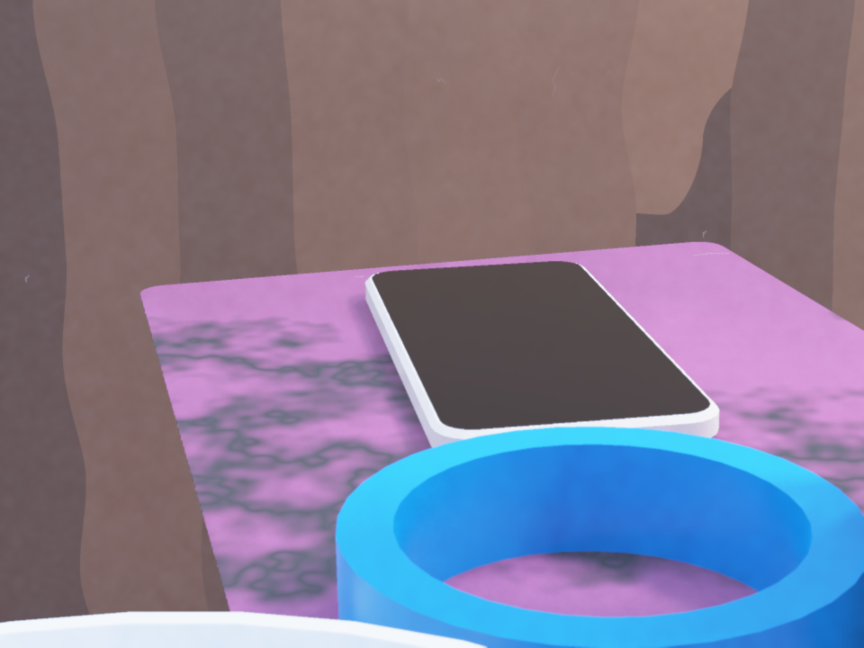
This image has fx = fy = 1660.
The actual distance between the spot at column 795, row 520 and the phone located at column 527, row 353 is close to 14.5 cm.
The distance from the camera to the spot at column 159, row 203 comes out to 65.1 cm.
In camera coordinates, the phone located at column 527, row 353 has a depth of 44.7 cm.
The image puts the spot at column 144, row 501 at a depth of 68.6 cm.
